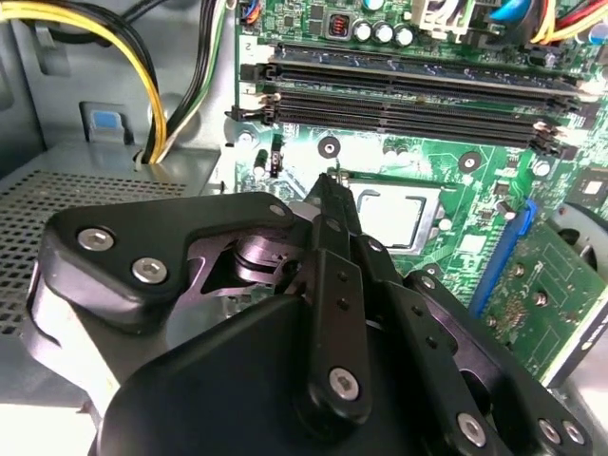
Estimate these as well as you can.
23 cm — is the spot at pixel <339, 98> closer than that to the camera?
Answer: Yes.
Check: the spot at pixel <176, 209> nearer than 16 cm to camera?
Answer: Yes.
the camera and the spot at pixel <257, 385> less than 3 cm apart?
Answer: No.
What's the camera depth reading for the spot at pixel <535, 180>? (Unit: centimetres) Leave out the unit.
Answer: 20.5
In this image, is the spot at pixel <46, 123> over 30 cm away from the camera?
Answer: No.
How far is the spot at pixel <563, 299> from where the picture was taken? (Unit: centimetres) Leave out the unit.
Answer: 17.3
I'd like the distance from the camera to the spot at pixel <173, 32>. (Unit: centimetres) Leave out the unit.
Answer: 17.9
